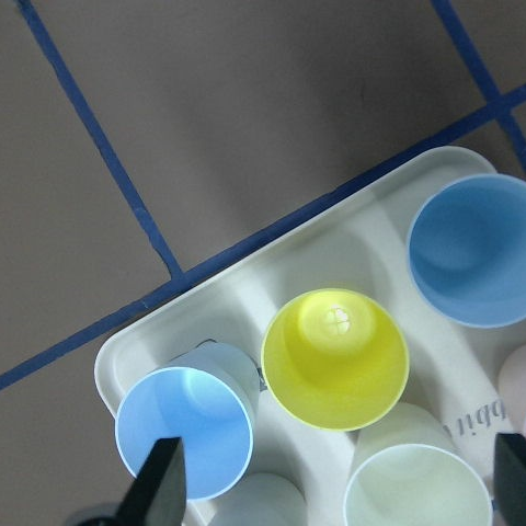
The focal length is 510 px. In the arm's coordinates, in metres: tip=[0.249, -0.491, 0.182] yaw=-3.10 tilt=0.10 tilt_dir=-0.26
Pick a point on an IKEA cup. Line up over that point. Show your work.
IKEA cup: pixel (487, 240)
Going straight down, the gripper lands at: (343, 329)
Offset right in the picture ≈ 0.089 m
Offset up in the picture ≈ 0.057 m
Picture right, in the arm's axes = (cos(yaw), sin(yaw)) = (cos(-3.10), sin(-3.10)) = (-0.999, -0.042)
Picture up, in the arm's axes = (-sin(yaw), cos(yaw)) = (0.042, -0.999)
Move = offset right × picture right + offset up × picture up = 0.089 × (-0.999, -0.042) + 0.057 × (0.042, -0.999) = (-0.087, -0.061) m
Goal = tip + move = (0.249, -0.491) + (-0.087, -0.061) = (0.162, -0.552) m
Length of the move = √((-0.087)² + (-0.061)²) = 0.106 m
Lined up before moving (within 0.02 m)? 0.106 ≥ 0.02, so no
